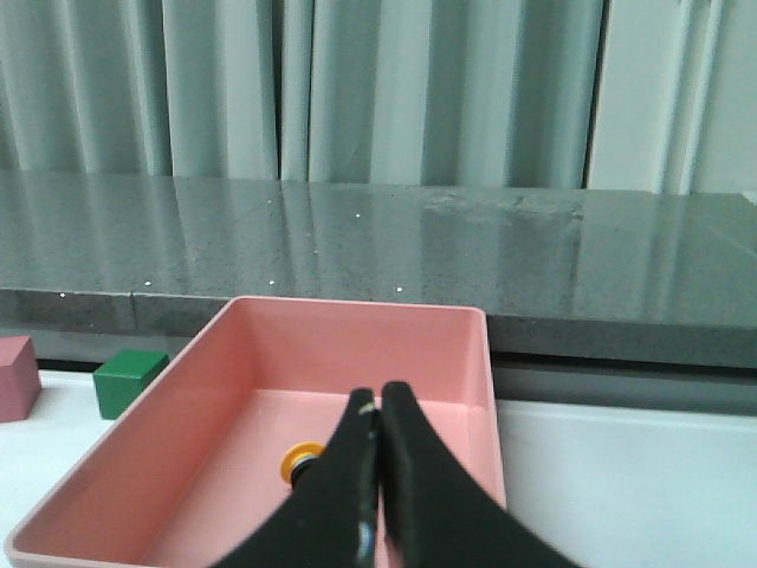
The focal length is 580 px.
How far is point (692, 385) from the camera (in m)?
0.55
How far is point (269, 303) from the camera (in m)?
0.56
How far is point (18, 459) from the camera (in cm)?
49.6
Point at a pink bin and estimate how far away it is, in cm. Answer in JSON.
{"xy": [180, 479], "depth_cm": 44.2}
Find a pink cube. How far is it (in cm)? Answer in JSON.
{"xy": [19, 375], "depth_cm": 54.5}
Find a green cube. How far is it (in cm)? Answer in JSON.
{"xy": [124, 375], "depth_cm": 53.1}
